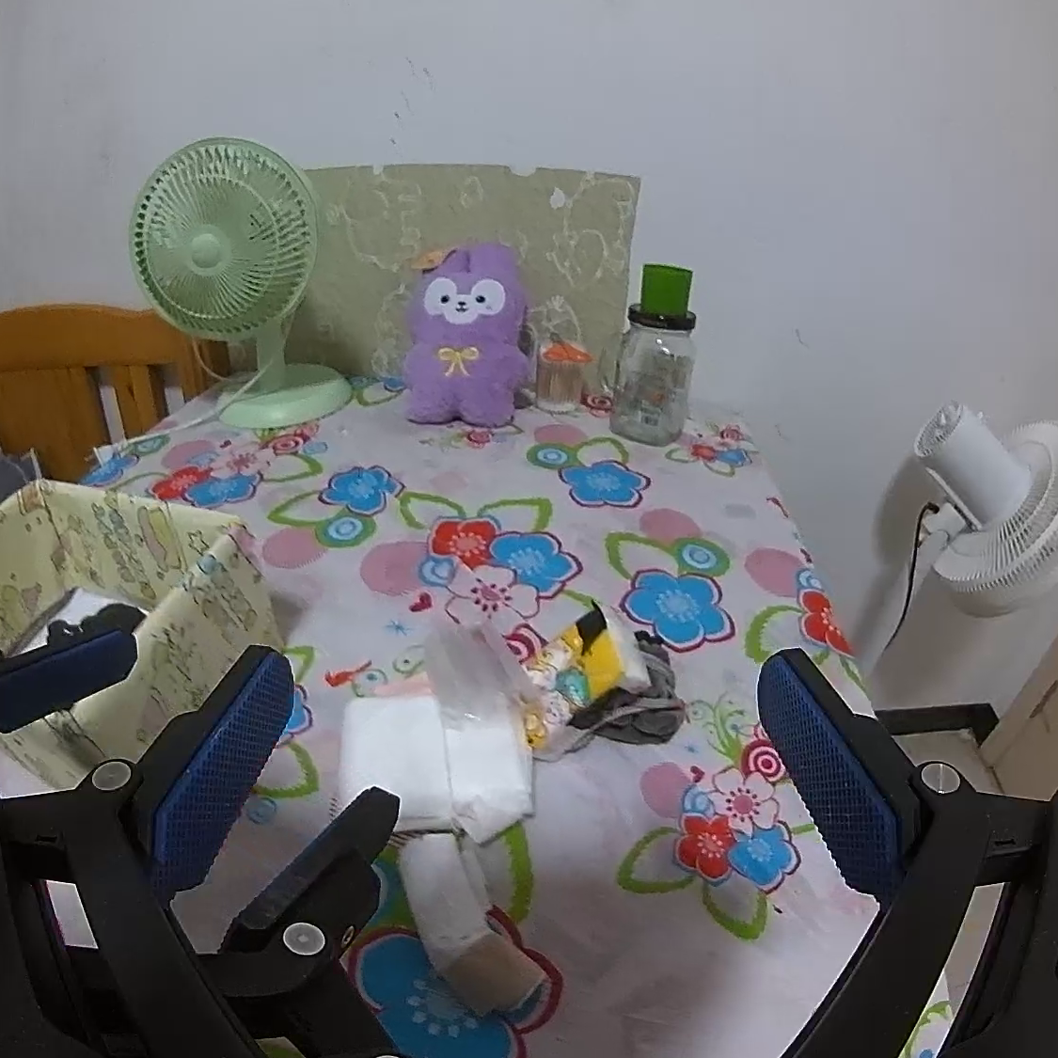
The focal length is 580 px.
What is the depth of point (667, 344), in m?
0.567
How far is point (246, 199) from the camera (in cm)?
45.6
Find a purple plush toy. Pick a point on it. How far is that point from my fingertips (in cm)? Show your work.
Where the fingertips would meet: pixel (528, 650), depth: about 12.9 cm
Purple plush toy: pixel (465, 333), depth: about 60.7 cm
Forward = object depth - fingertip depth = 60.7 - 12.9 = 47.8 cm
Right of the fingertips: about -6.3 cm
Down from the fingertips: about -20.6 cm
Distance = sqrt(forward^2 + right^2 + down^2) = sqrt(47.8^2 + (-6.3)^2 + (-20.6)^2) = 52.4 cm
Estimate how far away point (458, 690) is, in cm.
27.3
